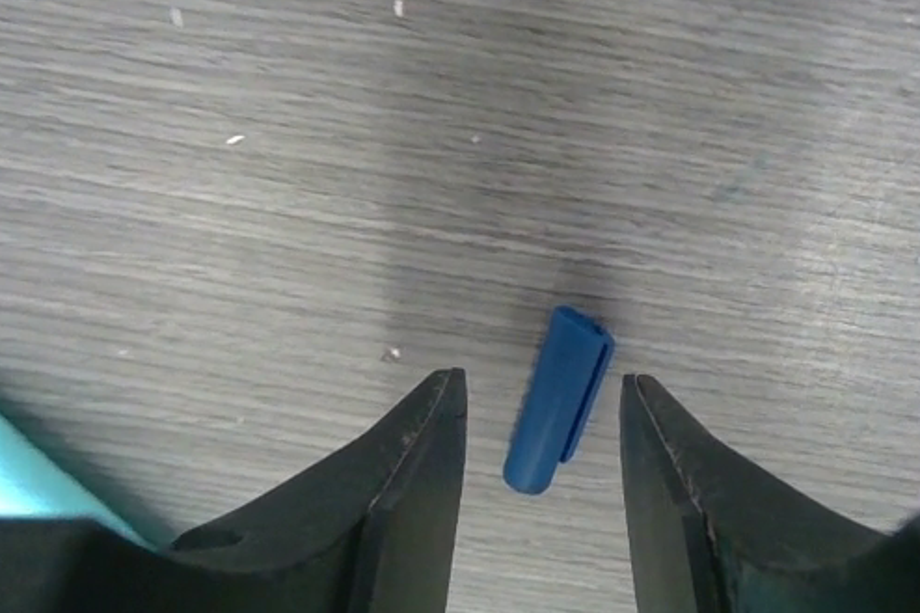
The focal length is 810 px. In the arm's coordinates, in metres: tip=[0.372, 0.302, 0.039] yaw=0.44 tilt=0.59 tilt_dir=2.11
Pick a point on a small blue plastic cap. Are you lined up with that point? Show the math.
Small blue plastic cap: pixel (561, 394)
Going straight down, the gripper lands at: (545, 356)
Offset right in the picture: about 0.003 m
Offset up in the picture: about -0.008 m
Picture right, in the arm's axes = (cos(yaw), sin(yaw)) = (cos(0.44), sin(0.44)) = (0.905, 0.426)
Picture up, in the arm's axes = (-sin(yaw), cos(yaw)) = (-0.426, 0.905)
Move = offset right * picture right + offset up * picture up = 0.003 * (0.905, 0.426) + (-0.008) * (-0.426, 0.905) = (0.006, -0.006) m
Target = tip + move = (0.372, 0.302) + (0.006, -0.006) = (0.378, 0.296) m
Distance to move = sqrt(0.006^2 + (-0.006)^2) = 0.008 m
Lined up (within 0.02 m)? 0.008 < 0.02, so yes
